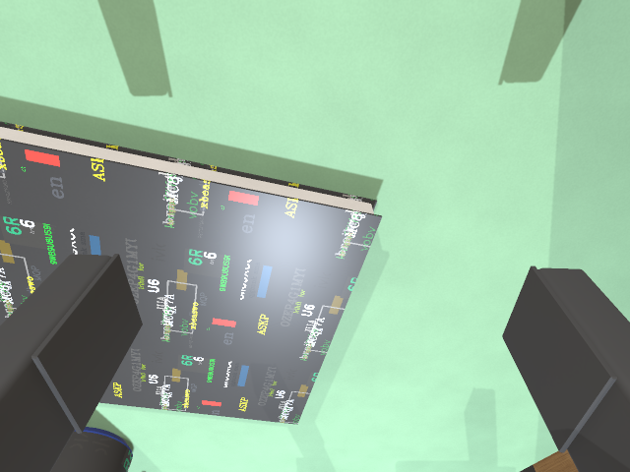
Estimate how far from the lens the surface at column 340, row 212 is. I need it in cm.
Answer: 13.5 centimeters.
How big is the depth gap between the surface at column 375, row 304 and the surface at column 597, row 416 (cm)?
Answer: 11.4 centimeters.
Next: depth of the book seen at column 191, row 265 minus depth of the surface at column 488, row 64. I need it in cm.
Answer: 2.8 centimeters.
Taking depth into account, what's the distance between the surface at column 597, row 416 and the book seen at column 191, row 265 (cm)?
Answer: 12.9 centimeters.
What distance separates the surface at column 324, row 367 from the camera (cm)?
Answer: 20.6 centimeters.
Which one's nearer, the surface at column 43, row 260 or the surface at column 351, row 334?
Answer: The surface at column 43, row 260.
